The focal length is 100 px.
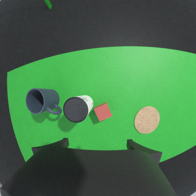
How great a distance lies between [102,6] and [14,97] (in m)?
1.659

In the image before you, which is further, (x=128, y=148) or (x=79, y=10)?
(x=79, y=10)

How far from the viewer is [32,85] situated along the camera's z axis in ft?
1.077

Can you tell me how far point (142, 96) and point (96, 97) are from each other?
0.159 metres

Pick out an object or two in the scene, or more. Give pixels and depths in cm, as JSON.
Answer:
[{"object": "can", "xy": [77, 108], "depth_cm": 19.0}, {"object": "coaster", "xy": [146, 120], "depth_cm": 31.6}, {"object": "mug", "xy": [38, 101], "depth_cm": 29.1}, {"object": "block", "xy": [102, 112], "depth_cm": 28.3}]

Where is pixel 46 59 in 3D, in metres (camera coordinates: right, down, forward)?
(-0.197, -0.144, 0.321)

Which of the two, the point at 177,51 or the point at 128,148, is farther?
the point at 177,51

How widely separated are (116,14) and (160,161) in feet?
5.573

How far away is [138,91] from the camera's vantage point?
1.038ft

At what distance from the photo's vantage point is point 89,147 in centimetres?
33.2

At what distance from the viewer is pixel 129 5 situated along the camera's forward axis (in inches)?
41.90

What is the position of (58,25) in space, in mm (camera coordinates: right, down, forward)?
(-604, -1075, 1124)

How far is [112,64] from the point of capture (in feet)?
1.032

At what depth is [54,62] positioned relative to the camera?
12.64 inches

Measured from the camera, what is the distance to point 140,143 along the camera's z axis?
1.068ft

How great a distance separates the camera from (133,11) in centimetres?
107.1

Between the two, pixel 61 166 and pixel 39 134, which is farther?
pixel 39 134

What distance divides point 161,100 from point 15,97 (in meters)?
0.601
